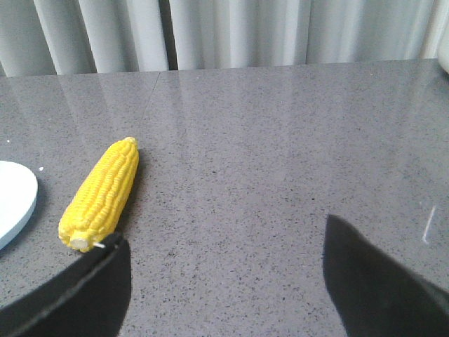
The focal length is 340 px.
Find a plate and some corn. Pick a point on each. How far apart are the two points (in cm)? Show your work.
Plate: at (17, 179), depth ≈ 41.9 cm
Corn: at (89, 219), depth ≈ 31.8 cm
Gap in the image plane ≈ 12.8 cm
Depth gap = 41.9 − 31.8 = 10.1 cm
Total distance = √(gap in the image plane² + depth gap²) = √(12.8² + 10.1²) = 16.3 cm
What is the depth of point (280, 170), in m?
0.434
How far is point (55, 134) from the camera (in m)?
0.534
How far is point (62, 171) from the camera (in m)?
0.453
